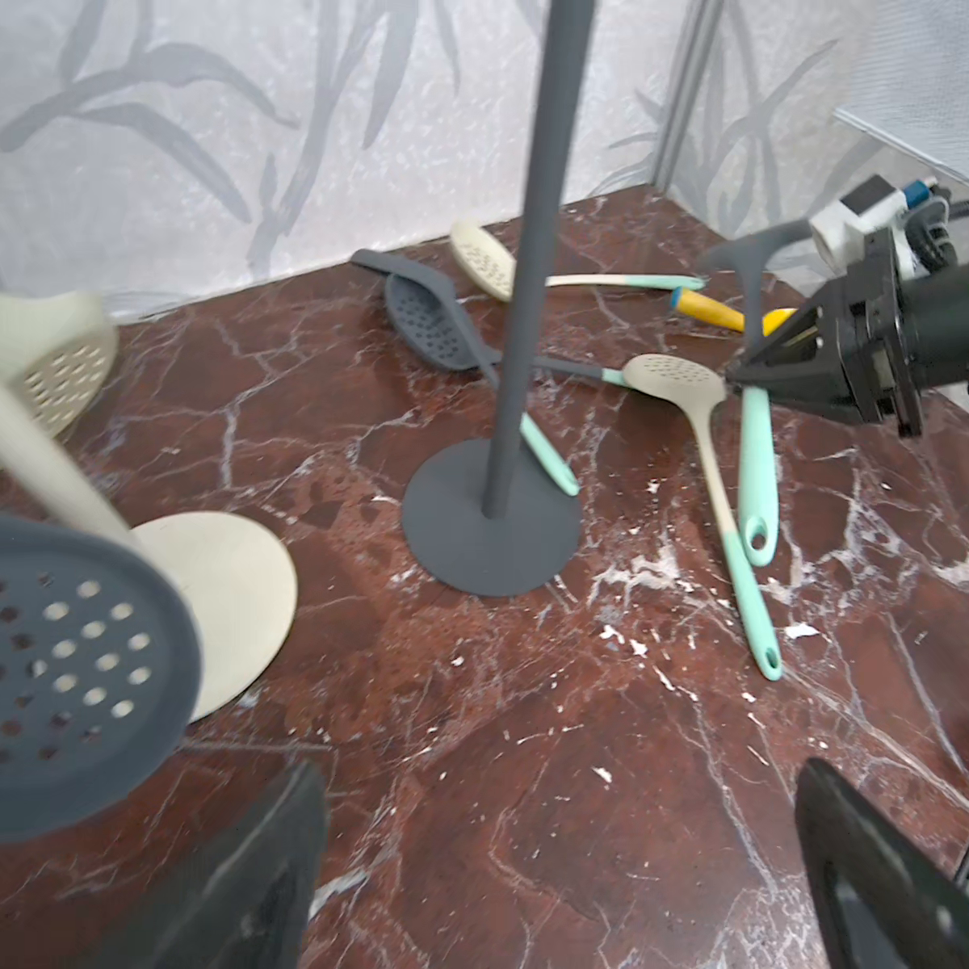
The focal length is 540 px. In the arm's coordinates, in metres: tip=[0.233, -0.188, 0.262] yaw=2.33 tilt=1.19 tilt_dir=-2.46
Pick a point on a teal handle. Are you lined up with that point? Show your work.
Teal handle: pixel (757, 468)
Where the gripper would land if lowered straight down: (478, 917)
Offset right in the picture ≈ 0.134 m
Offset up in the picture ≈ 0.188 m
Picture right, in the arm's axes = (cos(yaw), sin(yaw)) = (cos(2.33), sin(2.33)) = (-0.688, 0.725)
Picture up, in the arm's axes = (-sin(yaw), cos(yaw)) = (-0.725, -0.688)
Move = offset right * picture right + offset up * picture up = 0.134 * (-0.688, 0.725) + 0.188 * (-0.725, -0.688) = (-0.228, -0.032) m
Target = tip + move = (0.233, -0.188) + (-0.228, -0.032) = (0.005, -0.220) m
Length of the move = sqrt((-0.228)^2 + (-0.032)^2) = 0.230 m
Lined up (within 0.02 m)? 0.230 >= 0.02, so no
